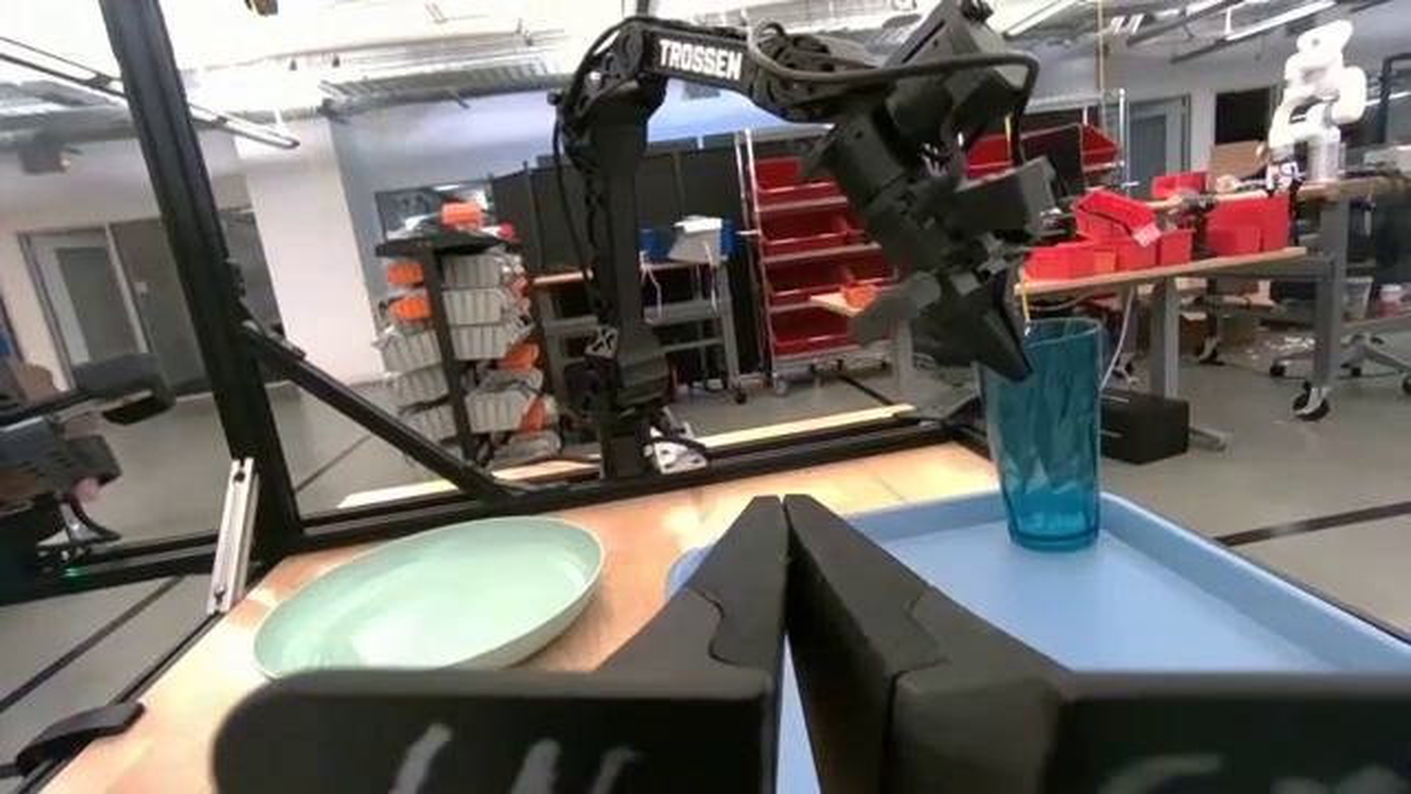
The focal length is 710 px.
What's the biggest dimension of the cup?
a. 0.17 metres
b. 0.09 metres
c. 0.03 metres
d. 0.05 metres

a.

